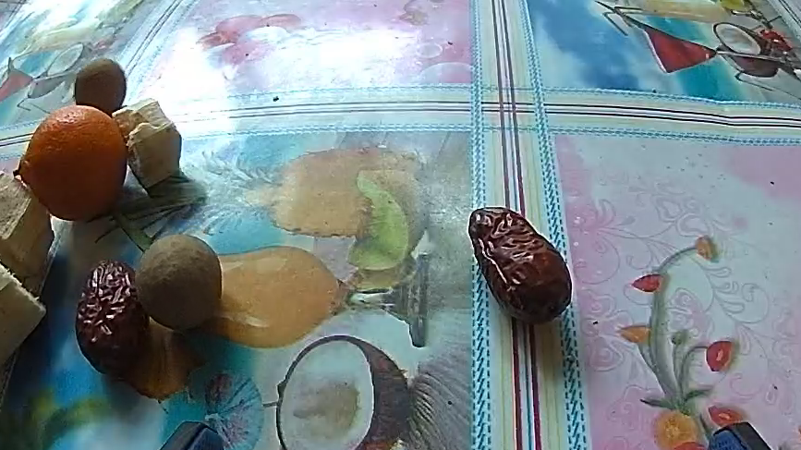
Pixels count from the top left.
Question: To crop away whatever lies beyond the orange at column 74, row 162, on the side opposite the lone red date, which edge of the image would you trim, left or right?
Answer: left

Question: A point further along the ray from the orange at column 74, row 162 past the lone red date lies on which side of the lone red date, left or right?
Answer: right

